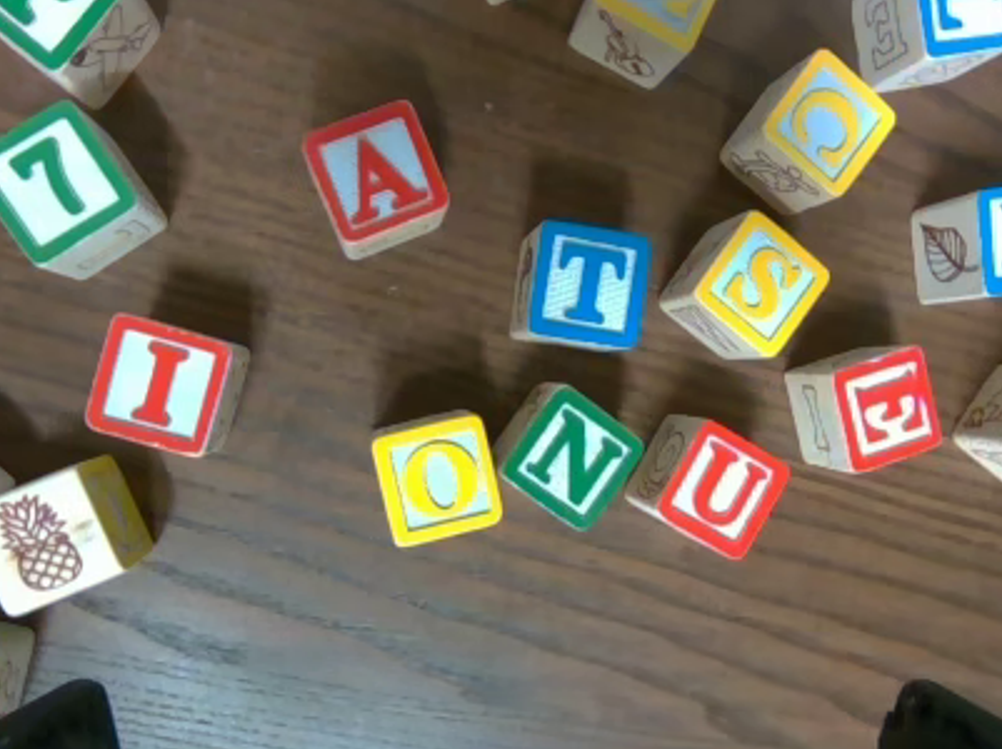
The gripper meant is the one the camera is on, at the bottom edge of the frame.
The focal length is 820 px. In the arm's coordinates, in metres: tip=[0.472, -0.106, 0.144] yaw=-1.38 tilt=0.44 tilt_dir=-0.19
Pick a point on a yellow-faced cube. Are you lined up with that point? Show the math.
Yellow-faced cube: pixel (433, 453)
Spot straight below the gripper: (412, 547)
Offset right in the image ≈ 0.006 m
Offset up in the image ≈ 0.024 m
Image right, in the arm's axes = (cos(yaw), sin(yaw)) = (cos(-1.38), sin(-1.38)) = (0.190, -0.982)
Image up, in the arm's axes = (-sin(yaw), cos(yaw)) = (0.982, 0.190)
Move = offset right * image right + offset up * image up = 0.006 * (0.190, -0.982) + 0.024 * (0.982, 0.190) = (0.025, -0.001) m
Goal = tip + move = (0.472, -0.106) + (0.025, -0.001) = (0.497, -0.107) m
Length of the move = sqrt(0.025^2 + (-0.001)^2) = 0.025 m
Lined up (within 0.02 m)? 0.025 >= 0.02, so no
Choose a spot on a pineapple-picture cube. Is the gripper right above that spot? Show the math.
Pineapple-picture cube: pixel (56, 533)
Spot straight below the gripper: (412, 547)
Offset right in the image ≈ -0.088 m
Offset up in the image ≈ 0.005 m
Image right, in the arm's axes = (cos(yaw), sin(yaw)) = (cos(-1.38), sin(-1.38)) = (0.190, -0.982)
Image up, in the arm's axes = (-sin(yaw), cos(yaw)) = (0.982, 0.190)
Move = offset right * image right + offset up * image up = -0.088 * (0.190, -0.982) + 0.005 * (0.982, 0.190) = (-0.012, 0.087) m
Goal = tip + move = (0.472, -0.106) + (-0.012, 0.087) = (0.460, -0.019) m
Length of the move = sqrt((-0.012)^2 + 0.087^2) = 0.088 m
Lined up (within 0.02 m)? 0.088 >= 0.02, so no
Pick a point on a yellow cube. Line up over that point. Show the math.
Yellow cube: pixel (740, 295)
Spot straight below the gripper: (412, 547)
Offset right in the image ≈ 0.088 m
Offset up in the image ≈ 0.067 m
Image right, in the arm's axes = (cos(yaw), sin(yaw)) = (cos(-1.38), sin(-1.38)) = (0.190, -0.982)
Image up, in the arm's axes = (-sin(yaw), cos(yaw)) = (0.982, 0.190)
Move = offset right * image right + offset up * image up = 0.088 * (0.190, -0.982) + 0.067 * (0.982, 0.190) = (0.083, -0.074) m
Goal = tip + move = (0.472, -0.106) + (0.083, -0.074) = (0.555, -0.180) m
Length of the move = sqrt(0.083^2 + (-0.074)^2) = 0.111 m
Lined up before moving (within 0.02 m)? 0.111 >= 0.02, so no
